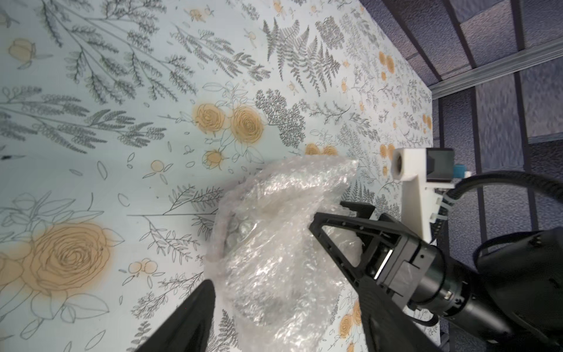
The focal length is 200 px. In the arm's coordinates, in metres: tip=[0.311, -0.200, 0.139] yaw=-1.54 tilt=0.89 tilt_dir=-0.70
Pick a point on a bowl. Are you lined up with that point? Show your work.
Bowl: at (236, 232)
Spot straight below the gripper: (236, 263)
Error right in the image: about 0.000 m
Error up in the image: about 0.020 m
Image right, in the arm's axes = (cos(yaw), sin(yaw)) = (cos(-1.54), sin(-1.54)) = (0.031, -1.000)
Image up, in the arm's axes = (-sin(yaw), cos(yaw)) = (1.000, 0.031)
Move = error right * image right + error up * image up = 0.000 * (0.031, -1.000) + 0.020 * (1.000, 0.031) = (0.020, 0.001) m
Target = tip + move = (0.311, -0.200) + (0.020, 0.001) = (0.331, -0.199) m
Distance to move = sqrt(0.020^2 + 0.001^2) = 0.02002 m
Lined up (within 0.02 m)? 0.02002 >= 0.02, so no
